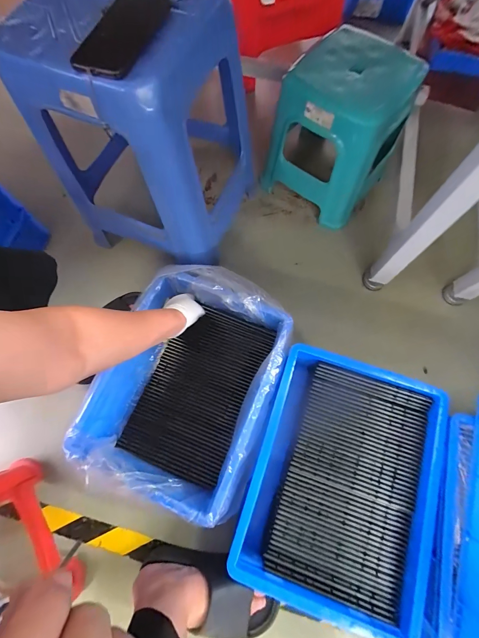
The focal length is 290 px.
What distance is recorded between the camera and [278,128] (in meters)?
0.67

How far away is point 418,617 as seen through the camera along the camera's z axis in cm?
45.5

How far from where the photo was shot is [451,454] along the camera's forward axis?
1.728 ft

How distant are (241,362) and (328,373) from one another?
0.19 m

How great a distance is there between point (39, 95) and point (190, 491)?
2.252ft

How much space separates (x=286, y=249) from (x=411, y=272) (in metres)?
0.33

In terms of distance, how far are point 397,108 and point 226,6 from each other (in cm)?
35.3

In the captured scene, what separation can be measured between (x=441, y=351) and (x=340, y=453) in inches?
14.02

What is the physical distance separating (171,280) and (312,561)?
582 mm

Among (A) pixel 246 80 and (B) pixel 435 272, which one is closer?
(B) pixel 435 272

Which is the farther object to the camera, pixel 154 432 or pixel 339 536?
pixel 154 432

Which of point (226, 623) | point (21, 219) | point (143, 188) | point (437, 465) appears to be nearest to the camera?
point (226, 623)

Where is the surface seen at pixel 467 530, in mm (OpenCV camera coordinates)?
(367, 340, 465)

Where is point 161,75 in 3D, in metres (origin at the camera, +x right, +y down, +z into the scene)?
(-0.103, -0.322, 0.382)

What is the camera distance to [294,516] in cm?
51.7

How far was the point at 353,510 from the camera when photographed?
20.23 inches

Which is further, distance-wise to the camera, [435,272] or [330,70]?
[435,272]

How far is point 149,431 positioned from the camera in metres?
0.61

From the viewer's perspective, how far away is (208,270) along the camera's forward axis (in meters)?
0.62

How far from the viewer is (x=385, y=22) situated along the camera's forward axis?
1.00m

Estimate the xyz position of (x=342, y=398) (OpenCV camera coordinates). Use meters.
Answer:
(0.203, 0.157, 0.569)

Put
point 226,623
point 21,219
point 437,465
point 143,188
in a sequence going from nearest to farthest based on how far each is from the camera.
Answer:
point 226,623 → point 437,465 → point 21,219 → point 143,188

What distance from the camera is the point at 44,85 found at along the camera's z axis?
40.0cm
